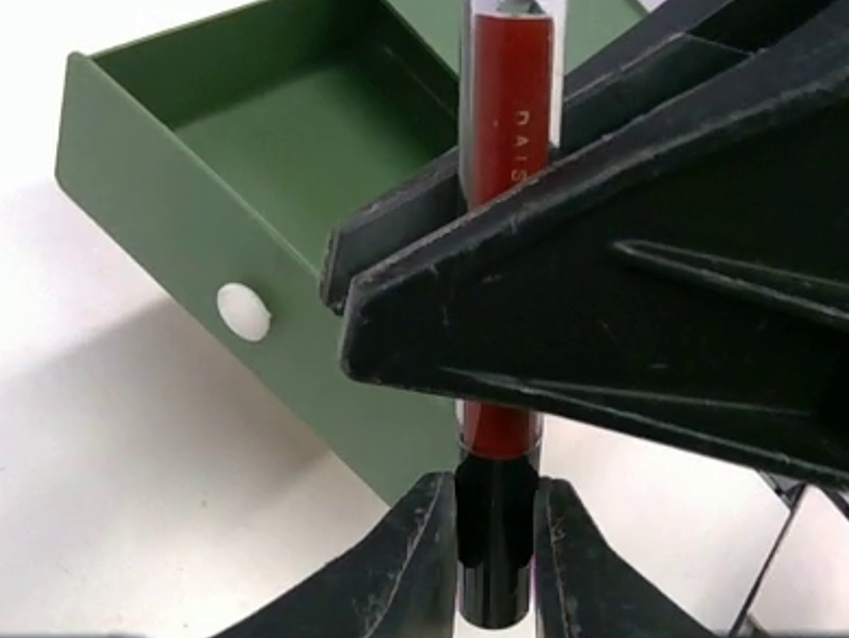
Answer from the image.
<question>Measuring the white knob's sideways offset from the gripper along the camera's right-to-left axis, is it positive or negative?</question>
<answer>Positive.</answer>
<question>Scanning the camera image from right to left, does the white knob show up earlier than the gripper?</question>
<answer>No.</answer>
